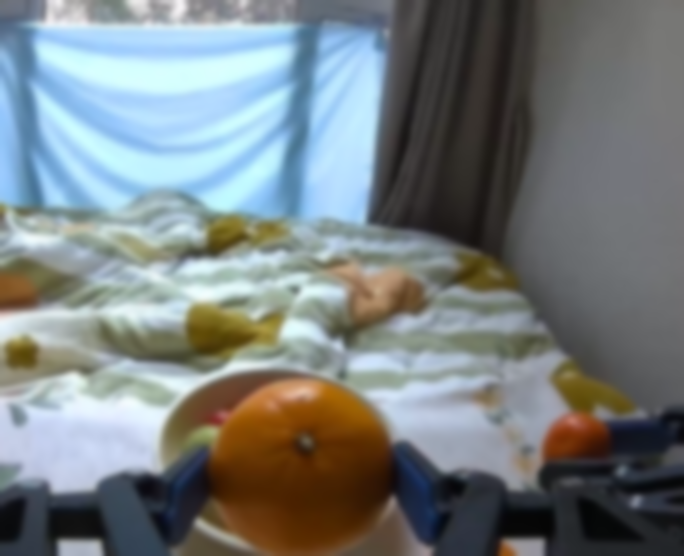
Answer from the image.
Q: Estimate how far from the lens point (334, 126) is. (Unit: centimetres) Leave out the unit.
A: 149.8
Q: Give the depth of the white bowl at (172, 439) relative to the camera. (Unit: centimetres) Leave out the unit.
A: 33.8
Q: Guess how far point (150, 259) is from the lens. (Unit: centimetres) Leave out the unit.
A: 100.0
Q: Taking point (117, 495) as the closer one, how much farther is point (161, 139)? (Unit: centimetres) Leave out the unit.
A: 130.8
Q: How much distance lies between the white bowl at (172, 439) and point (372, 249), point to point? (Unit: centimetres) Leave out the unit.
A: 93.2
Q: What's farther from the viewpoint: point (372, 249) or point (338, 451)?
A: point (372, 249)
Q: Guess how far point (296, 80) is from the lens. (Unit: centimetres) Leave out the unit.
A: 140.5
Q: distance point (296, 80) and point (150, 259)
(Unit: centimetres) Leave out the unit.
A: 75.6
